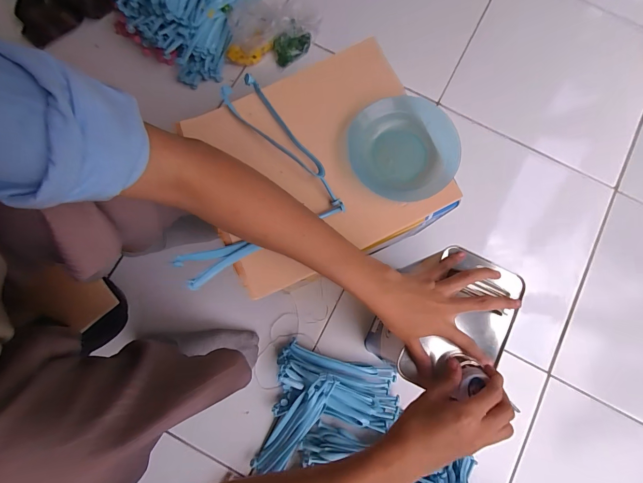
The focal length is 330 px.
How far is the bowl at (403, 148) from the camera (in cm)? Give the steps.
Edges: (346, 148), (461, 148)
True span ≈ 14.0 cm
Apparent span = 461 − 346 = 115 px
Depth = focal length × true span / apparent span = 330 × 14.0 / 115 = 40.2 cm
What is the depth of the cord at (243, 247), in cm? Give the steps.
Edges: (173, 261), (326, 180)
True span ≈ 20.7 cm
Apparent span = √((326 − 173)² + (261 − 180)²) = 173 px
Depth = focal length × true span / apparent span = 330 × 20.7 / 173 = 39.5 cm
